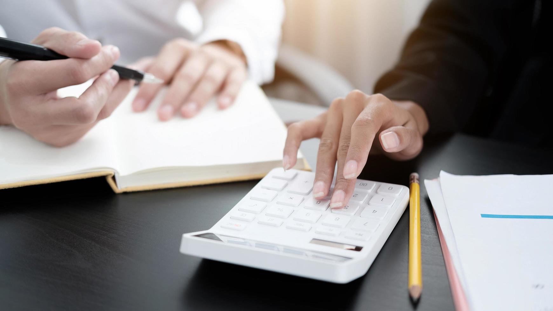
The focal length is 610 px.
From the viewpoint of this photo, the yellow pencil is 0.472 meters away.
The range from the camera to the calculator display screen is 0.449 meters.
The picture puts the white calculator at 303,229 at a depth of 0.475 meters.
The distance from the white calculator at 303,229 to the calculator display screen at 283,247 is 0.032 meters.
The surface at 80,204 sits 0.561 meters from the camera.
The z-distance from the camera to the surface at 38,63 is 0.587 meters.
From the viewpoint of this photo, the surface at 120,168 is 0.592 meters away.
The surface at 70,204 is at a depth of 0.561 meters.
